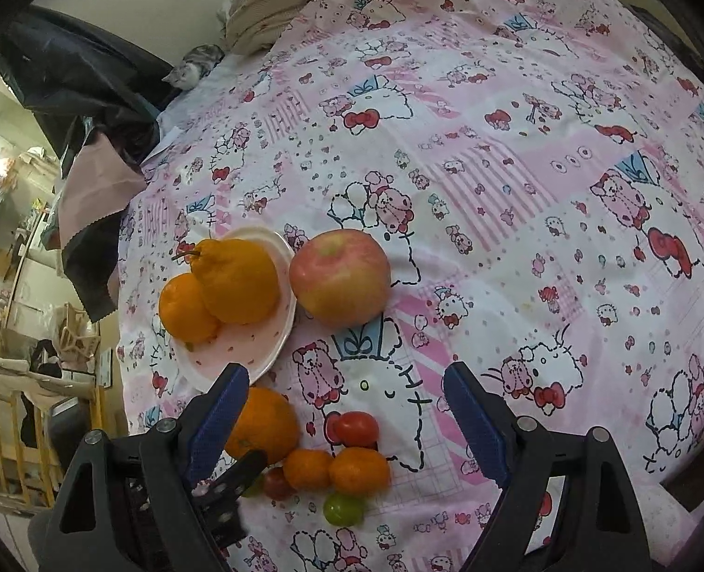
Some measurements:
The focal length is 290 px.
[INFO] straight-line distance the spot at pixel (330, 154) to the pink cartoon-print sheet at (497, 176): 20.3 cm
